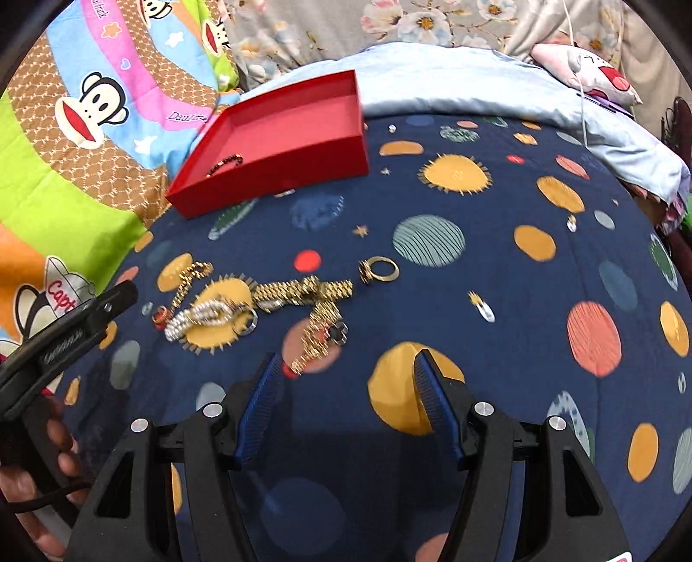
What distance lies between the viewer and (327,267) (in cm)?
18.3

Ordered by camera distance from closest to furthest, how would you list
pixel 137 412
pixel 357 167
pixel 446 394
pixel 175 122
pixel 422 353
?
pixel 446 394
pixel 422 353
pixel 137 412
pixel 357 167
pixel 175 122

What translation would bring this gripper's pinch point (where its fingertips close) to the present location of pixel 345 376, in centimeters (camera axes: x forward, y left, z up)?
(0.5, 0.2, -0.8)

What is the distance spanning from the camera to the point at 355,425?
0.386ft

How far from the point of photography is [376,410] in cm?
12.0

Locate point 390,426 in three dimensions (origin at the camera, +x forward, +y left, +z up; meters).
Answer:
(0.114, -0.020, -0.064)

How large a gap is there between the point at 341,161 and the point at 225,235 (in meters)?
0.132

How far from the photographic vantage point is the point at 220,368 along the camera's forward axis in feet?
0.494

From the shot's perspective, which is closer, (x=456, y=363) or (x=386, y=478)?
(x=386, y=478)

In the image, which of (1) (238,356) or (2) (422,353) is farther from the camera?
(1) (238,356)

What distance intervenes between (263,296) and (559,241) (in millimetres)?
219

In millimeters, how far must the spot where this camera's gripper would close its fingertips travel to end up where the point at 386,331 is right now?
29

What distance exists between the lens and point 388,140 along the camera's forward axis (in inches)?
11.57

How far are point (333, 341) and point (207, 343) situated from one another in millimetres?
91

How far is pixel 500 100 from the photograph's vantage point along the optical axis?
0.965ft

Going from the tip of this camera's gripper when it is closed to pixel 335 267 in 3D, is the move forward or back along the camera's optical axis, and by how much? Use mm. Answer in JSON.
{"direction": "forward", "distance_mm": 52}

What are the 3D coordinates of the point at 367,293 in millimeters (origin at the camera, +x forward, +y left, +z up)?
(162, -12, -2)

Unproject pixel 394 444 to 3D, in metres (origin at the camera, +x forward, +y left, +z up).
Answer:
(0.108, -0.022, -0.071)

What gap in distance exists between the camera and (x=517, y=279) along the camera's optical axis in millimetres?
143

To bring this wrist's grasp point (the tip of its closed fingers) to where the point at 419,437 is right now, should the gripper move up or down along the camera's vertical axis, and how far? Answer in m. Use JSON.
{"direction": "down", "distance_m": 0.031}

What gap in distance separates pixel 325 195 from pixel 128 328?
233 mm

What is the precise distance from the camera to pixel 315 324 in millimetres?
157

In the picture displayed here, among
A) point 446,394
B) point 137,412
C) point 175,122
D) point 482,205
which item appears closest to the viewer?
point 446,394

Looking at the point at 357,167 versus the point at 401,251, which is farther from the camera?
the point at 357,167

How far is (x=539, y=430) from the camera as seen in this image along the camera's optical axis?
62 millimetres

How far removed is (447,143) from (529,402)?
28.3 centimetres

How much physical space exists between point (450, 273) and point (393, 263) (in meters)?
0.037
